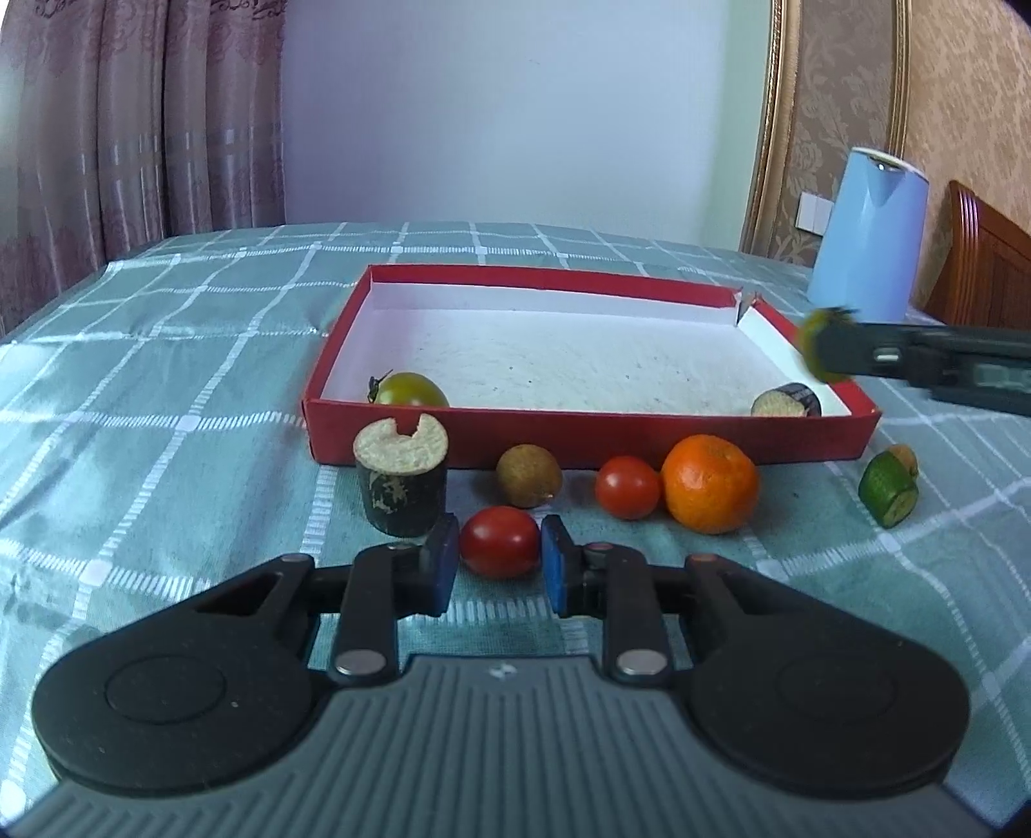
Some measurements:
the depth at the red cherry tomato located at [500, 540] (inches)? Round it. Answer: about 6 inches
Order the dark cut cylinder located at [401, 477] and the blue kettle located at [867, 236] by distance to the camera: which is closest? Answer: the dark cut cylinder
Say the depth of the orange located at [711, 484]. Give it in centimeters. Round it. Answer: about 17 centimeters
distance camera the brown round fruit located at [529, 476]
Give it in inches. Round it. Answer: about 7 inches
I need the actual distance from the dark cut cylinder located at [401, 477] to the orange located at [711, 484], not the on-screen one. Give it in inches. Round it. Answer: about 5 inches
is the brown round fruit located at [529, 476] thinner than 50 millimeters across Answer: yes
